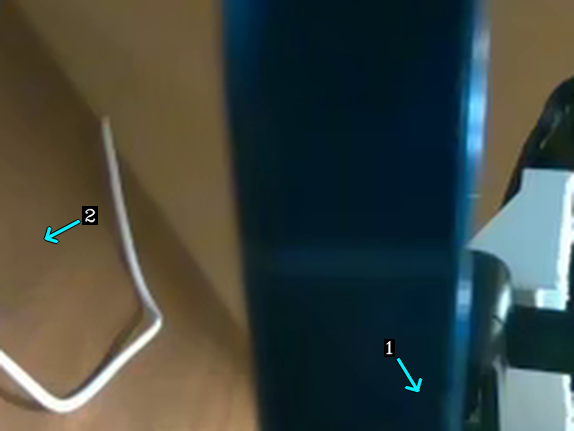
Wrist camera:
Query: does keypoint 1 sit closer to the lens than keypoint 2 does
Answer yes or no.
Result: yes
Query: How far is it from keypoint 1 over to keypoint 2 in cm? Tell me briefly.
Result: Just about 76.6 centimetres.
